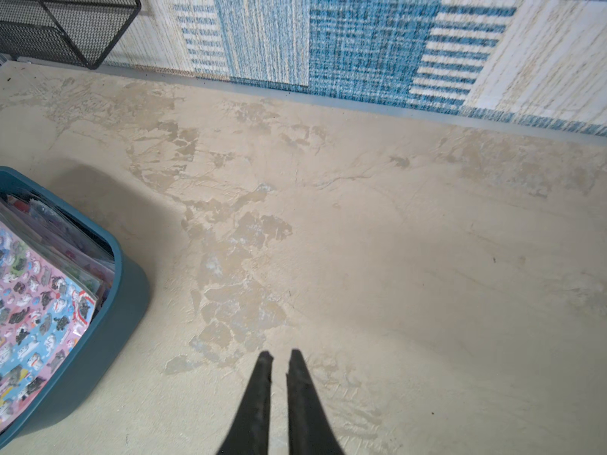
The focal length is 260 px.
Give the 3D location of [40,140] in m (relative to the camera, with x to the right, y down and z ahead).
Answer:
(-0.397, -0.123, 0.348)

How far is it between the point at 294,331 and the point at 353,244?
0.101 meters

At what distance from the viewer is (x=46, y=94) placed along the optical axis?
0.395 meters

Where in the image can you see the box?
(125, 276)

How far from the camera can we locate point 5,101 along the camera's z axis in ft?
1.280

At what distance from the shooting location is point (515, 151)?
0.319 m

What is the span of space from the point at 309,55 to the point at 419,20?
0.438ft

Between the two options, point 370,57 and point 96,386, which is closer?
point 96,386

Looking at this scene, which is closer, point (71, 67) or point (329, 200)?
point (329, 200)

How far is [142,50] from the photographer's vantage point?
40.8 centimetres

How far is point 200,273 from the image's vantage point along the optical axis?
0.260m

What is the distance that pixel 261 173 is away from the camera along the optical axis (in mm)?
313

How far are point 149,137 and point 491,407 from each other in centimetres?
46.0

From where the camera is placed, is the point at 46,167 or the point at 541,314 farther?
the point at 46,167

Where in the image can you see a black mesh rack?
(30, 27)

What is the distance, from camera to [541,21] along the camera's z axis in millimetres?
276

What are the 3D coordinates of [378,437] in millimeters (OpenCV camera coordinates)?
(57, 151, 204)

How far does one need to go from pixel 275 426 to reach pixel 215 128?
0.329m

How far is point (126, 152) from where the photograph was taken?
33.3cm
